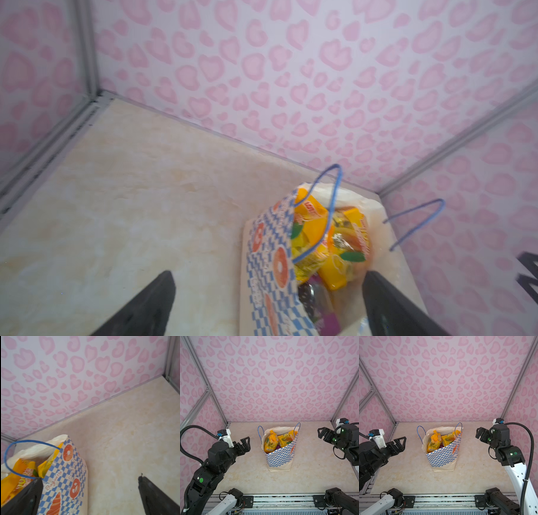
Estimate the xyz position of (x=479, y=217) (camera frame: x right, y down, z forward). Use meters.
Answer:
(0.709, 0.154, 0.672)

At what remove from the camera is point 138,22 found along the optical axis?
1.605 feet

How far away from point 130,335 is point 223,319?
41.0 cm

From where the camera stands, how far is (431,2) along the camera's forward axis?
48.0 centimetres

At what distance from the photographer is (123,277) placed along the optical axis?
0.363 meters

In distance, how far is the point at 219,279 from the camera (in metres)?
0.437

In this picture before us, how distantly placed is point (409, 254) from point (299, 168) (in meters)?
0.574

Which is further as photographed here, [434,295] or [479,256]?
[434,295]

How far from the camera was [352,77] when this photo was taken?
601mm

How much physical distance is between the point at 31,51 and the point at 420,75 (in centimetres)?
95.6

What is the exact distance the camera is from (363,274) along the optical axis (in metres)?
0.395

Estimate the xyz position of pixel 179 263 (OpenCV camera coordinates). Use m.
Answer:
(-0.189, 0.189, 0.419)

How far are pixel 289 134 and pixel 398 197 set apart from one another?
616mm

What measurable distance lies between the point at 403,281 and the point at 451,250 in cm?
20.1

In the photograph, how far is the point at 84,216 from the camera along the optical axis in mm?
390

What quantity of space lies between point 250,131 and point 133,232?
457mm

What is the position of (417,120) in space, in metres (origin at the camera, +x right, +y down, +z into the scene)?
(0.534, -0.158, 0.716)

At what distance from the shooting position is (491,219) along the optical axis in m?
0.644

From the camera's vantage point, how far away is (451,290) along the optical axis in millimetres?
687

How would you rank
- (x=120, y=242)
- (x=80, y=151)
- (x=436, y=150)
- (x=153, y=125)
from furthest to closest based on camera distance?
(x=436, y=150) → (x=153, y=125) → (x=80, y=151) → (x=120, y=242)

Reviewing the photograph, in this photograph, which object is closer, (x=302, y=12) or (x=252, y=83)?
(x=302, y=12)

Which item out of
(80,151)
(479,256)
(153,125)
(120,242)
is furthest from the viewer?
(479,256)

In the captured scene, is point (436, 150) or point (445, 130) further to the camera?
point (436, 150)
